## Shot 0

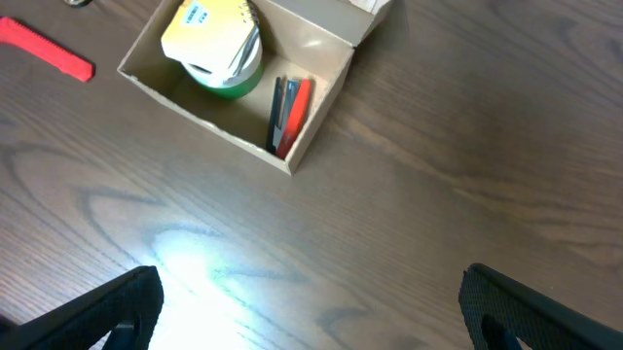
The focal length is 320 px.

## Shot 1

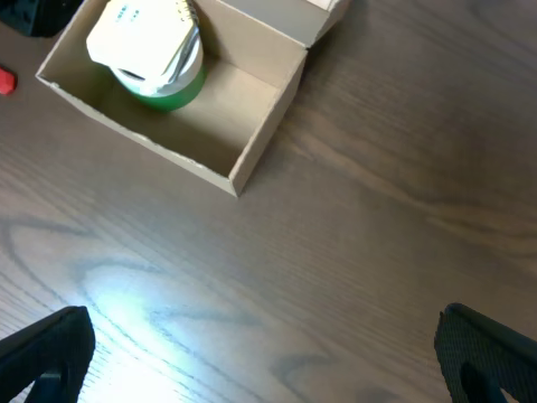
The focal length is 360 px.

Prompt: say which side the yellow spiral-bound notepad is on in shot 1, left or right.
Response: left

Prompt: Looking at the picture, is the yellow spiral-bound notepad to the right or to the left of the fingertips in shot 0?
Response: left

